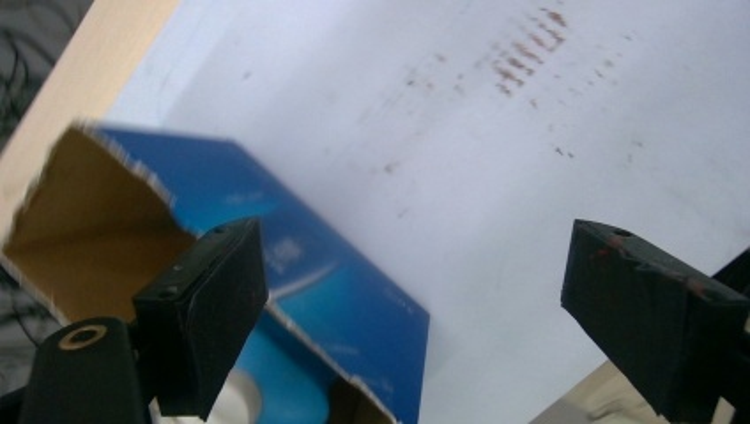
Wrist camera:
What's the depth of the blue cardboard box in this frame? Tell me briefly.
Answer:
From the viewpoint of this photo, the blue cardboard box is 0.218 metres away.
